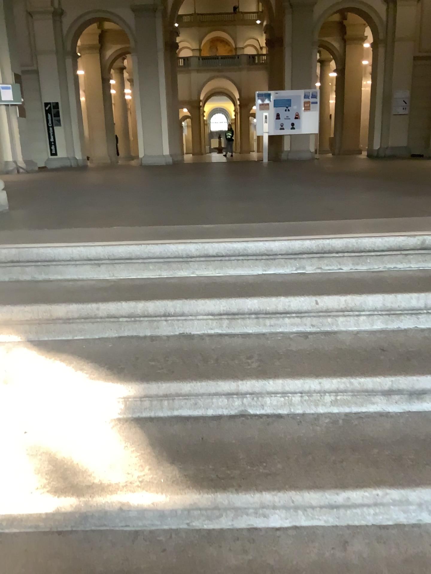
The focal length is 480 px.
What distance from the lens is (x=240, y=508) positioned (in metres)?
1.22

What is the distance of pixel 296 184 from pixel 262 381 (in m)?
2.87

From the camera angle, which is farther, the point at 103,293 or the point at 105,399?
the point at 103,293

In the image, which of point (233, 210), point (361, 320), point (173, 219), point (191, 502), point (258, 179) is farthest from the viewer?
point (258, 179)

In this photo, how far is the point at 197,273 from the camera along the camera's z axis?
1923mm

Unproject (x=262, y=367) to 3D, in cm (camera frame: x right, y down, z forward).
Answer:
(15, 27, 148)

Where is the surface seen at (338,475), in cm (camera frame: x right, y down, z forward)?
(32, 50, 123)

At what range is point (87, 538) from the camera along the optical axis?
122 centimetres

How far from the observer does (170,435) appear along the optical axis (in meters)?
1.39

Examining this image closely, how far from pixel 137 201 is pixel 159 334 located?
1.76m

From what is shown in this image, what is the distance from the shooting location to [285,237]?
197 centimetres

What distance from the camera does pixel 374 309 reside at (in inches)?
67.0

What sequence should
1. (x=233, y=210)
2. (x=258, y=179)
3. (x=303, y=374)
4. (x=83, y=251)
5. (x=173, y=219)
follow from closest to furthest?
(x=303, y=374) → (x=83, y=251) → (x=173, y=219) → (x=233, y=210) → (x=258, y=179)

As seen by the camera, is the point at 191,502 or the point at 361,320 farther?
the point at 361,320

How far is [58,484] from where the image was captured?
1.22 meters

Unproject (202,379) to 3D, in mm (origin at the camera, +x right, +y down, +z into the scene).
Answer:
(-38, 295, 1438)

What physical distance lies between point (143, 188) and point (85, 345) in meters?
2.60

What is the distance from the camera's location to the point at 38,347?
163cm

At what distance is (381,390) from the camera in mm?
1427

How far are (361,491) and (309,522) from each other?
157mm

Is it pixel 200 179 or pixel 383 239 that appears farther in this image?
pixel 200 179

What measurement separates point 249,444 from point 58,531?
21.5 inches

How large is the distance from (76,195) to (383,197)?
2.29 m
